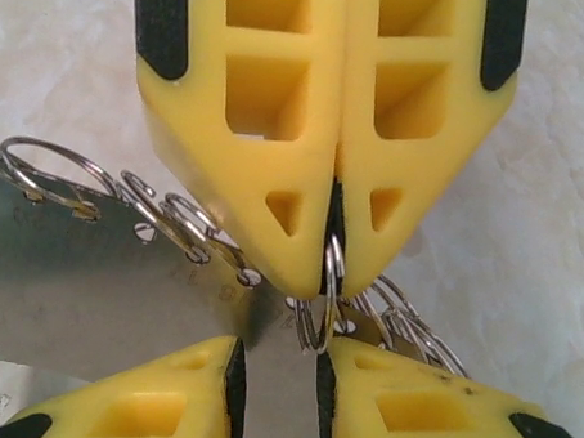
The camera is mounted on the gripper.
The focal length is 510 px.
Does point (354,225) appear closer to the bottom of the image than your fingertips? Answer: No
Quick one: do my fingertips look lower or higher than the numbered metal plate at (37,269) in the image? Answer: Lower
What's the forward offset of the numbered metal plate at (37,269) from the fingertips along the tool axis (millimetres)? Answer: 9 millimetres
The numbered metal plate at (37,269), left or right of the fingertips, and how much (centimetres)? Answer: Left: 4.7 centimetres
